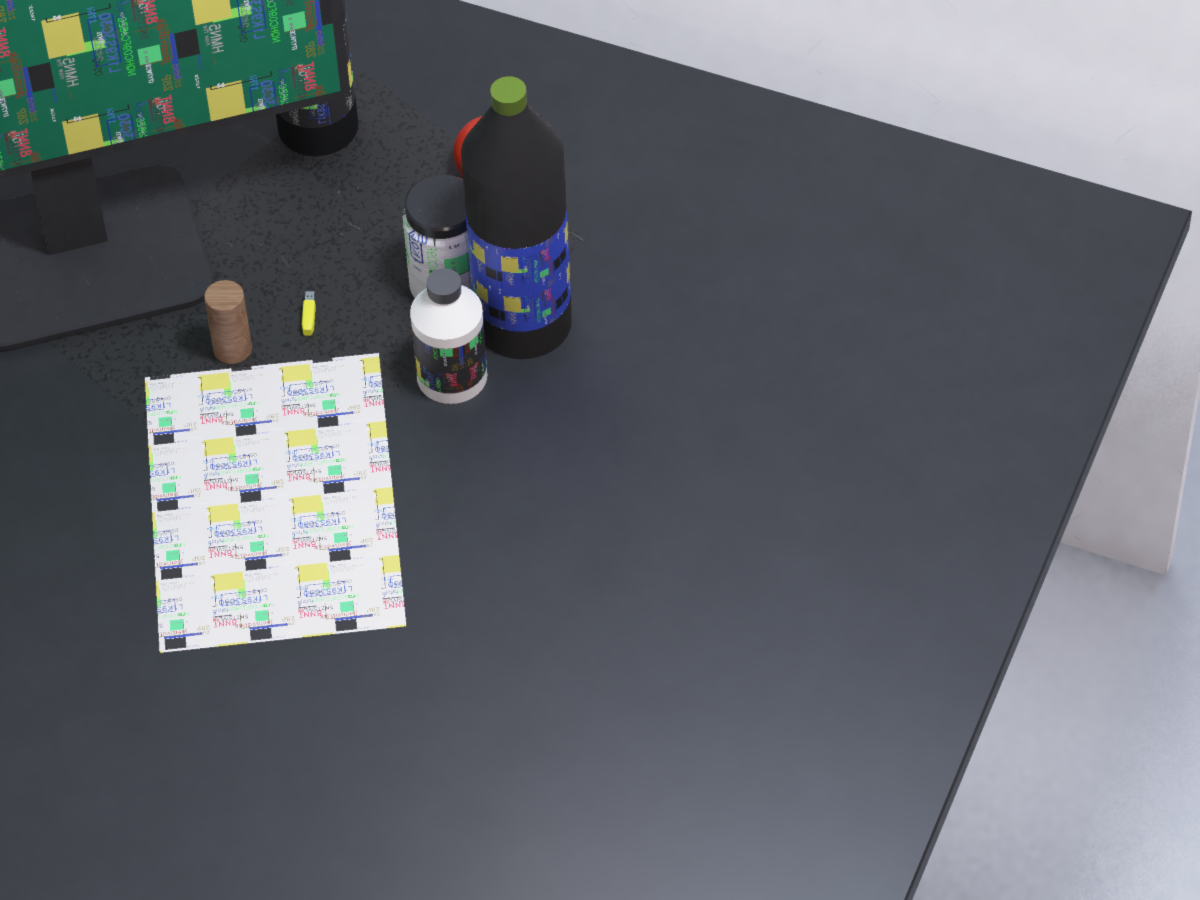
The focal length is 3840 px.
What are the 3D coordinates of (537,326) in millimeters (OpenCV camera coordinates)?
(-55, -109, 3406)

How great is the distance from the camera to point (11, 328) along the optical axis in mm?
3462

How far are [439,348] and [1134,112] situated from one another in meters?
0.75

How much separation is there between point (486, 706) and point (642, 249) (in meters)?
0.51

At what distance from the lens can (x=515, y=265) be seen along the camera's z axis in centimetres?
333.3

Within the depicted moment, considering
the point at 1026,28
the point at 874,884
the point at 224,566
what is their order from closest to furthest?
the point at 874,884 → the point at 224,566 → the point at 1026,28

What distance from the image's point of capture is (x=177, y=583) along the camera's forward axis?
10.836 feet

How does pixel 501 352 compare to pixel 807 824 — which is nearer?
pixel 807 824

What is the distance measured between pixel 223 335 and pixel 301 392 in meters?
0.09

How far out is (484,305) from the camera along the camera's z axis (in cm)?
339.9

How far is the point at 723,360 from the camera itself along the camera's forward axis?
11.264 ft

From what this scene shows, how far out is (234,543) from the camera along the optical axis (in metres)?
3.33

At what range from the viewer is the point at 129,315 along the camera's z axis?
136.58 inches

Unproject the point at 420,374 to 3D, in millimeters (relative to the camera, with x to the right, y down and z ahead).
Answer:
(-159, -67, 3400)

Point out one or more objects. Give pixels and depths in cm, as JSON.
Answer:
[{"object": "cylinder", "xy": [228, 321], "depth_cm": 339.5}]

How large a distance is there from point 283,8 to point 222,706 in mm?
609

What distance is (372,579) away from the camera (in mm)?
3300
